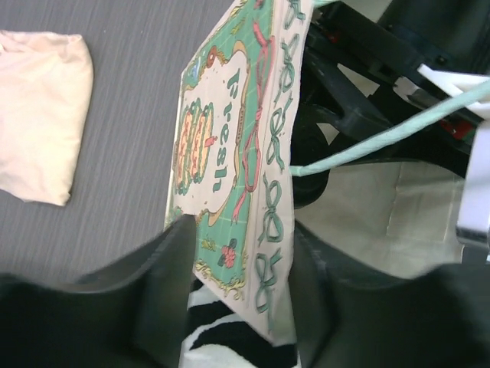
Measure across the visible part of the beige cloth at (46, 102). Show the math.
Real size ≈ 26.7 cm
Edges: (46, 32), (46, 202)
Size in pixels = 202 − 32 = 170 px
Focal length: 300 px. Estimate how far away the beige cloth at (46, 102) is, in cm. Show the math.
Depth = focal length × real size ÷ size in pixels = 300 × 26.7 ÷ 170 = 47.1 cm
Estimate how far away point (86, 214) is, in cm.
44.4
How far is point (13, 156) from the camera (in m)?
0.439
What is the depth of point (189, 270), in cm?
12.8
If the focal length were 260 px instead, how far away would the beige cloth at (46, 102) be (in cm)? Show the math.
Depth = focal length × real size ÷ size in pixels = 260 × 26.7 ÷ 170 = 40.8 cm
